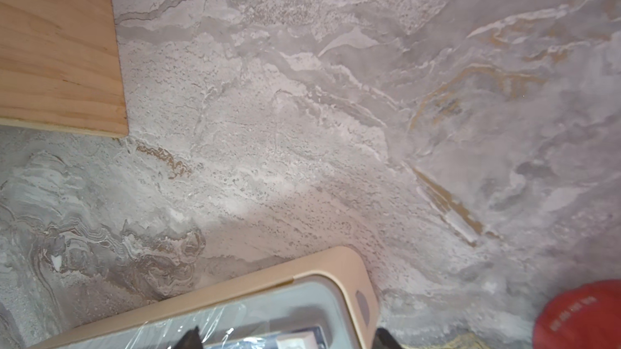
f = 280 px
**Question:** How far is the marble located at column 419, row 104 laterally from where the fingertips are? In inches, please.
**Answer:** Right by 3.2 inches.

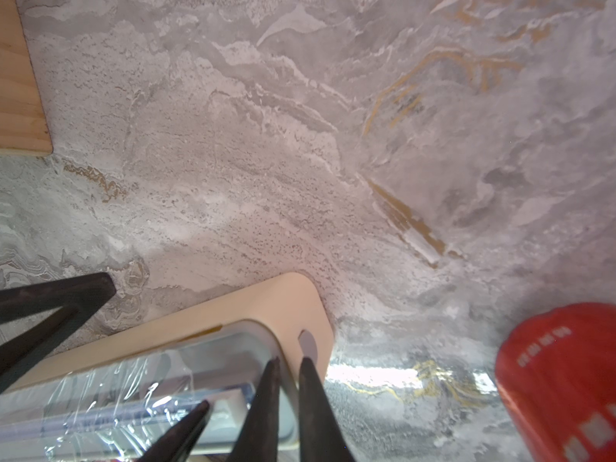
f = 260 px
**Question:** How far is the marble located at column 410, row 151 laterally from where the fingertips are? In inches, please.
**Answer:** Right by 2.3 inches.

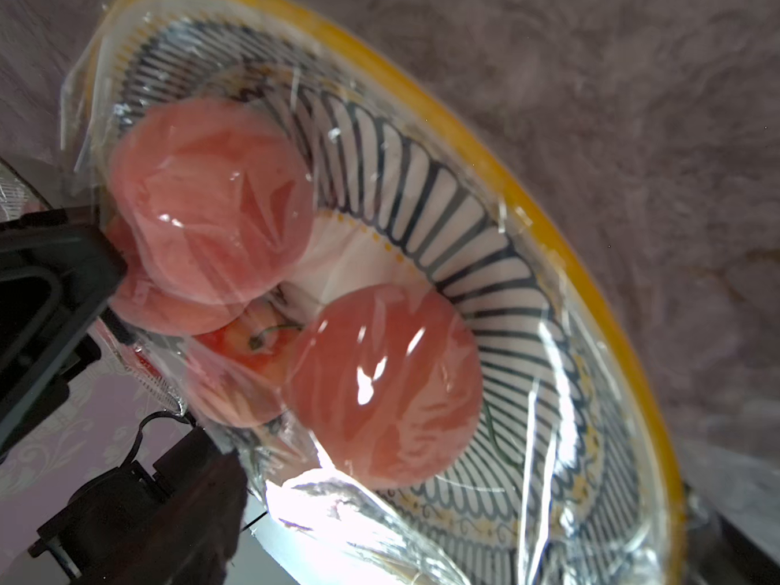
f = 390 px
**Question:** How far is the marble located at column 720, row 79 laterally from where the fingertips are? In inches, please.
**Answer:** Right by 1.8 inches.

